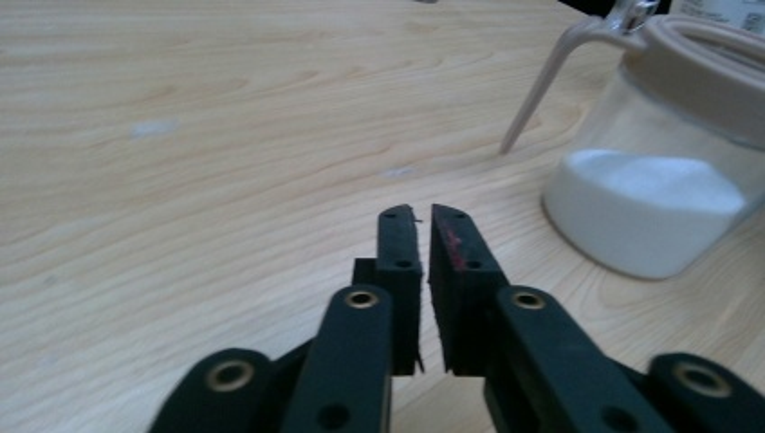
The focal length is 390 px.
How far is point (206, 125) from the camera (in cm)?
20.7
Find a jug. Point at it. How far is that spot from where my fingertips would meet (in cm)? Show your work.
Where the fingertips would meet: at (416, 242), depth ≈ 11.4 cm
Jug: at (657, 184), depth ≈ 15.7 cm
Ahead = object depth - fingertip depth = 15.7 - 11.4 = 4.3 cm
Right of the fingertips ≈ 10.1 cm
Down from the fingertips ≈ -2.0 cm
Straight-line distance = √(ahead² + right² + down²) = √(4.3² + 10.1² + (-2.0)²) = 11.2 cm
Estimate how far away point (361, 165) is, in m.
0.21
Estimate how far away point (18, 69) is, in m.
0.21
